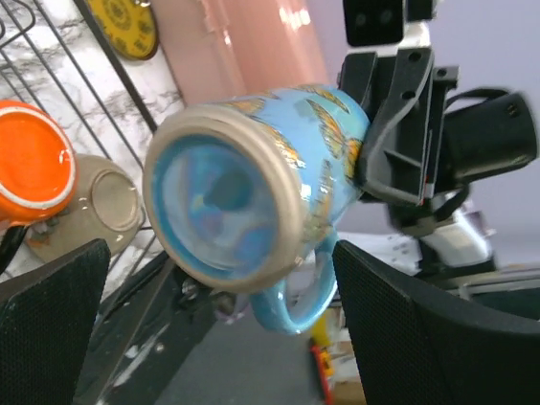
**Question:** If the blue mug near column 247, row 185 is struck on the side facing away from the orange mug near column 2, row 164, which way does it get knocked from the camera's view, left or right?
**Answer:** Left

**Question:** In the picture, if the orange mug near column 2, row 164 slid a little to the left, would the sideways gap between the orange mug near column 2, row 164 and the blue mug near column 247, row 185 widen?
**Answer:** Yes

